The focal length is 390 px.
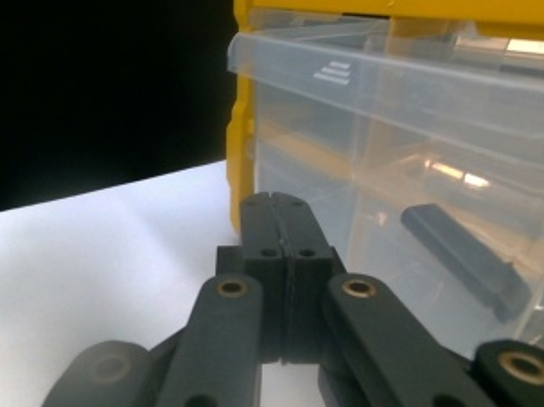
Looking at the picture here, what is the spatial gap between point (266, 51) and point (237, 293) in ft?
0.286

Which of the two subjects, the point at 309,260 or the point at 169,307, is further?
the point at 169,307

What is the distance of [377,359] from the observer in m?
0.056

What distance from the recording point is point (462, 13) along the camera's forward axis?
0.553ft

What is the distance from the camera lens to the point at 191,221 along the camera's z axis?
39.9 centimetres

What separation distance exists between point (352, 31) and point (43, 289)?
0.289m

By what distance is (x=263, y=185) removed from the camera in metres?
0.320

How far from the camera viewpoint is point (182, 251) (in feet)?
1.154

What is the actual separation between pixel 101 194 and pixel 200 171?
13.1 centimetres

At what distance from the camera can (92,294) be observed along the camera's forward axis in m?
0.294

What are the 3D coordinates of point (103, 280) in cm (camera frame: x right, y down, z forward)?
(-13.9, 6.4, 31.0)

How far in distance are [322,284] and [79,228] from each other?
0.354 metres

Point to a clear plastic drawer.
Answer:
(429, 156)

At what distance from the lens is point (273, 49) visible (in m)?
0.126

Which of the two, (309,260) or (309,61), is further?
(309,61)

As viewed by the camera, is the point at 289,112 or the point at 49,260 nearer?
the point at 289,112

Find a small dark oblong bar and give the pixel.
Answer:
(465,259)

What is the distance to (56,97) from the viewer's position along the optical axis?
29.30 inches

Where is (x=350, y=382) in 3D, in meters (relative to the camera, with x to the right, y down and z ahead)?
(0.014, 0.032, 0.072)
